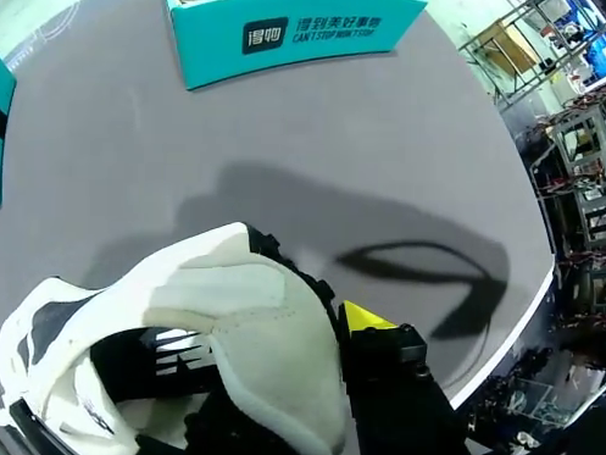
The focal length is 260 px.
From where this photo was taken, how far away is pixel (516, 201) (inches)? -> 16.3 inches.
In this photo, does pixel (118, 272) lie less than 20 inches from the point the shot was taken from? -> Yes.
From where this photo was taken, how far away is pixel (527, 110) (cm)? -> 176.9 centimetres.
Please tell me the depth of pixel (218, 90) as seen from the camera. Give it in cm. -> 30.4 centimetres.
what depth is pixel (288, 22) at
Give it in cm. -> 24.0 centimetres.
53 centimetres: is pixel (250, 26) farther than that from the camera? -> No.
